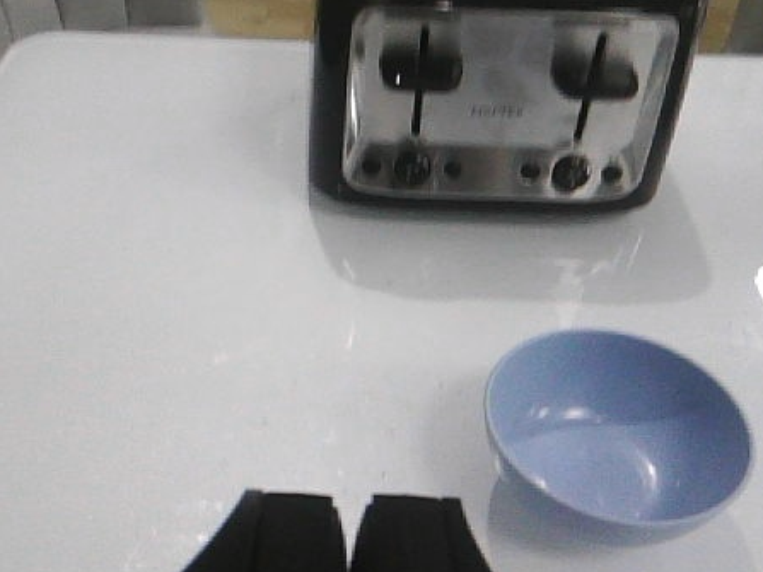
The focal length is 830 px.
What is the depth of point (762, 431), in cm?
50.0
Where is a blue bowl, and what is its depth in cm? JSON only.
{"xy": [622, 436], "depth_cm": 48.5}
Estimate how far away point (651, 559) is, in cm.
43.7
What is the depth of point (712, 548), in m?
0.44
